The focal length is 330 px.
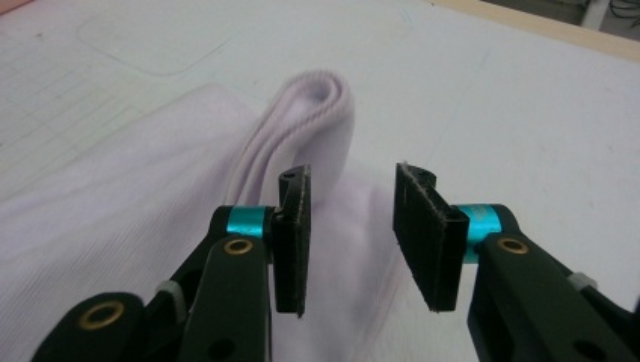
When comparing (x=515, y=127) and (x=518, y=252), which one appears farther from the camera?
(x=515, y=127)

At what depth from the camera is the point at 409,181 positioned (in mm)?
97

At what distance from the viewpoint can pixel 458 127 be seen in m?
0.228

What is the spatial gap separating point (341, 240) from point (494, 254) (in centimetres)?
11.8

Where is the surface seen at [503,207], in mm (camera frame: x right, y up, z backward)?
(47, -6, -82)

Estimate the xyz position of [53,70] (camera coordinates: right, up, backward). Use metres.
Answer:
(-0.225, 0.095, -0.276)

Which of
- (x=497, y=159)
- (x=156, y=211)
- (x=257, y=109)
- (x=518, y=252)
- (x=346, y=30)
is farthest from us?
(x=346, y=30)

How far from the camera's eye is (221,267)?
0.207ft

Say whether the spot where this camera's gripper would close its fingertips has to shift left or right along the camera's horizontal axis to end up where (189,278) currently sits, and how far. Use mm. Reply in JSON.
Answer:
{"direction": "left", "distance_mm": 36}

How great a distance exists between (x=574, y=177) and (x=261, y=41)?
0.260 metres

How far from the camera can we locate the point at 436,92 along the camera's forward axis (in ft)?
0.817

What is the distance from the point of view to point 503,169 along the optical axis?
0.680 feet

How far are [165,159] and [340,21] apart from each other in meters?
0.206

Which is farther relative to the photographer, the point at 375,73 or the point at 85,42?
the point at 85,42

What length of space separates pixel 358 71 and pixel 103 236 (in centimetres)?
21.0

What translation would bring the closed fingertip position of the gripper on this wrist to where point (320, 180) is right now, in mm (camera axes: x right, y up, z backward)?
(-8, 9, -75)

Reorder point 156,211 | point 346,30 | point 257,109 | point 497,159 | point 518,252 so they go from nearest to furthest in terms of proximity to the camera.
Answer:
point 518,252 < point 156,211 < point 497,159 < point 257,109 < point 346,30

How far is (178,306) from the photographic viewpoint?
0.062 m

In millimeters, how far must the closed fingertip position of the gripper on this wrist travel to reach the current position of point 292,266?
40

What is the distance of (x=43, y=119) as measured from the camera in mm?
241

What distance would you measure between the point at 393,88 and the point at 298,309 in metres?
0.210

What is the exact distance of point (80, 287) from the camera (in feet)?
0.547

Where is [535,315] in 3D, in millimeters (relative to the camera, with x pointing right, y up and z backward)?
(35, -22, -52)

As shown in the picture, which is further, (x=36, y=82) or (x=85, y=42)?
(x=85, y=42)

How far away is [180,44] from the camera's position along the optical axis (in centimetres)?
29.4

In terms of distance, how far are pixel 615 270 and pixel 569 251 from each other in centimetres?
2.1

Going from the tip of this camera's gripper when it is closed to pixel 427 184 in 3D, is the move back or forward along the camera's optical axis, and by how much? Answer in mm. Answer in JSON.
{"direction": "back", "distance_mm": 20}
